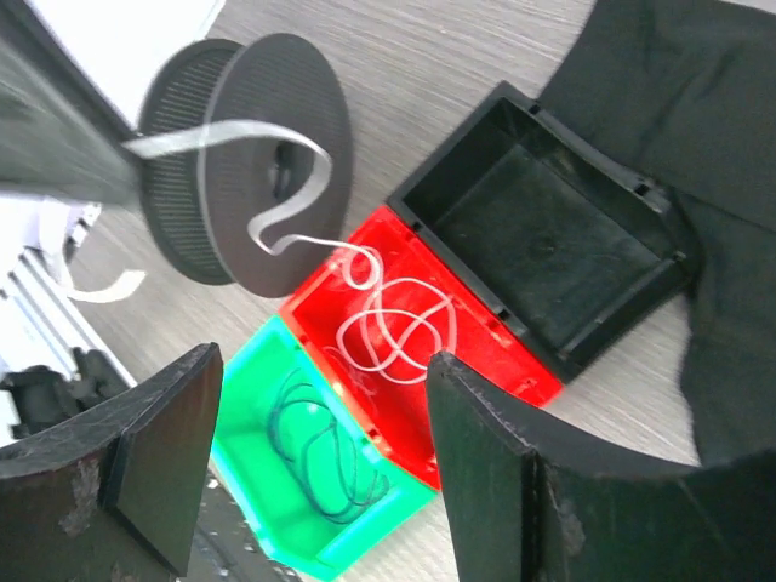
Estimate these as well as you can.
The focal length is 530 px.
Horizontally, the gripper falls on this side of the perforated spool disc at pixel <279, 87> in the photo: right
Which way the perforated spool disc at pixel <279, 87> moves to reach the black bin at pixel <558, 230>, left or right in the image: right.
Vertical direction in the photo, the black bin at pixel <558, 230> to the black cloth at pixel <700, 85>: up.
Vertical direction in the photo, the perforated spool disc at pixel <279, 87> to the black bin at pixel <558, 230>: down.
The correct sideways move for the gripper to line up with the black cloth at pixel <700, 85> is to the right.
